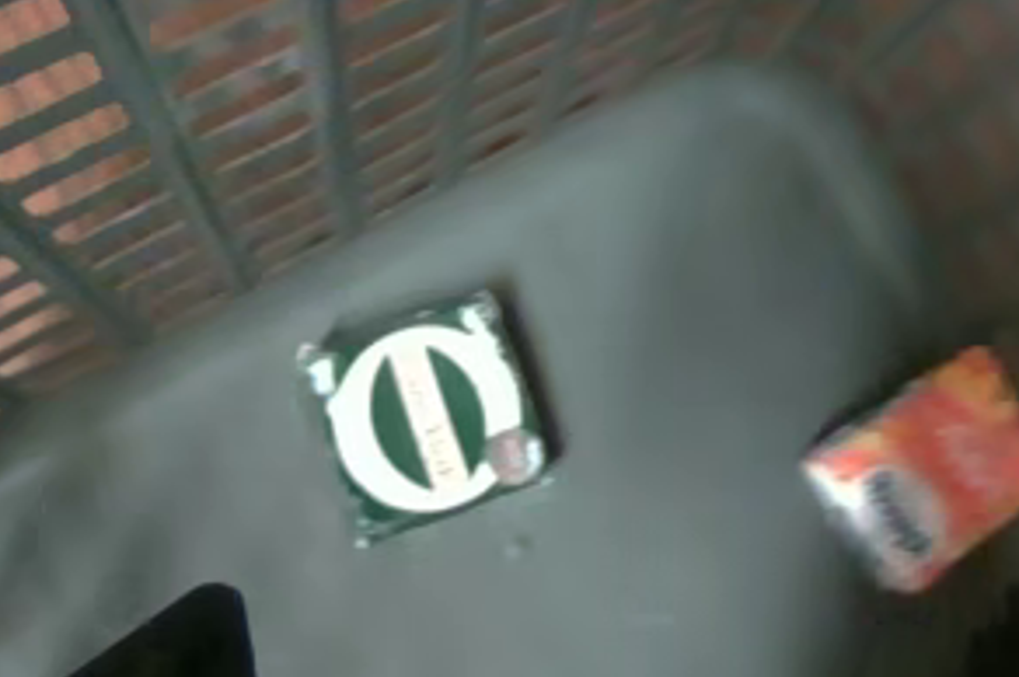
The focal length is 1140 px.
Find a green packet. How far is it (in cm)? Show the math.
Pixel: (413, 382)
Edge pixels: (394, 318), (458, 510)
Size in the image = √((458 - 394)² + (510 - 318)²) = 202 px
Physical size ≈ 6.3 cm
Depth = focal length · physical size / size in the image = 1140 · 6.3 / 202 = 35.6 cm
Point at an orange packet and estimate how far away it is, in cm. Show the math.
Pixel: (940, 469)
Edge pixels: (891, 405), (980, 539)
Size in the image = √((980 - 891)² + (539 - 405)²) = 161 px
Physical size ≈ 5.2 cm
Depth = focal length · physical size / size in the image = 1140 · 5.2 / 161 = 36.8 cm
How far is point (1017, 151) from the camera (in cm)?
35.0
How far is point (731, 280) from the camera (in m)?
0.401
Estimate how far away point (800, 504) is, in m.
0.389
